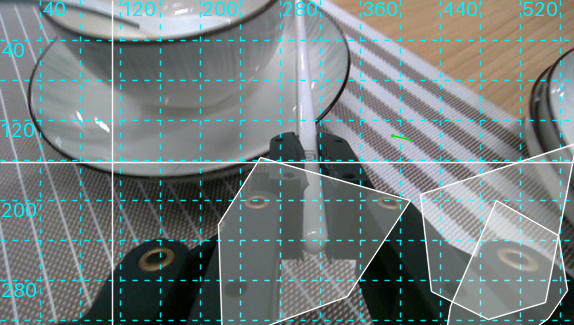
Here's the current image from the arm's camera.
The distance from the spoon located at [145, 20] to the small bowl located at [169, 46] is 5.9 cm.
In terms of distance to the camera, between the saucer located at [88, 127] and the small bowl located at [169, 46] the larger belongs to the saucer.
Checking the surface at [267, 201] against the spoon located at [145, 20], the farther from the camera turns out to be the spoon located at [145, 20].
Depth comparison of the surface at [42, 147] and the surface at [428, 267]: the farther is the surface at [42, 147].
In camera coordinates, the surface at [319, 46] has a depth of 19.7 cm.
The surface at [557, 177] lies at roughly 12.3 cm from the camera.
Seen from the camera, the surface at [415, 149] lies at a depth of 17.2 cm.
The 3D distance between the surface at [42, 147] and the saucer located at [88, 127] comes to 3.5 cm.
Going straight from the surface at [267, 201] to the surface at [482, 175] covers 14.2 cm.
